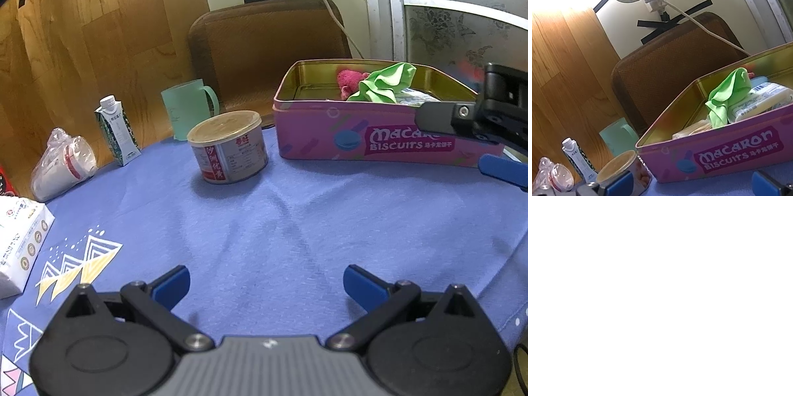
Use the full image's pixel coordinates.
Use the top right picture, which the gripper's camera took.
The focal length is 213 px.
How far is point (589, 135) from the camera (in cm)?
58.7
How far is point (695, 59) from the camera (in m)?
0.550
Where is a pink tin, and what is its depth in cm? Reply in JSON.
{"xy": [754, 151], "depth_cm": 22.7}
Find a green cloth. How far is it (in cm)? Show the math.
Pixel: (726, 94)
Opposite edges: (709, 122), (745, 69)
Size in the image = √((745 − 709)² + (122 − 69)²) = 64 px
Real size ≈ 9.0 cm
Depth = focal length × real size ÷ size in the image = 213 × 9.0 ÷ 64 = 30.0 cm
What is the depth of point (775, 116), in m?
0.197
